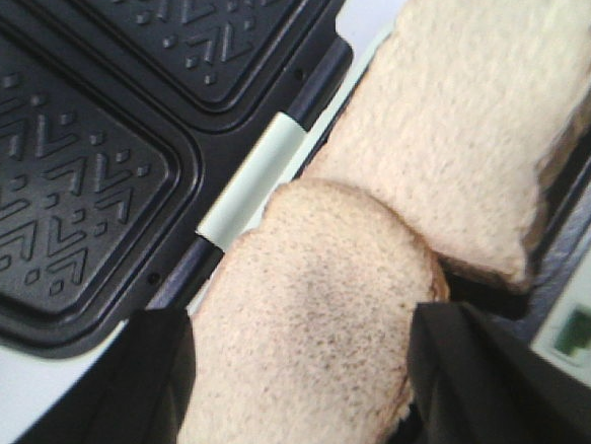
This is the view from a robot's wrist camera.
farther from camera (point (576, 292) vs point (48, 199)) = point (48, 199)
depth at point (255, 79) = 25 cm
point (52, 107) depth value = 20 cm
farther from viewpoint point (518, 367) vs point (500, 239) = point (500, 239)
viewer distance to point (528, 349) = 9 cm
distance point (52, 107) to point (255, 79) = 9 cm
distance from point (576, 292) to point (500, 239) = 3 cm
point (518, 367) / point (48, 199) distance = 20 cm
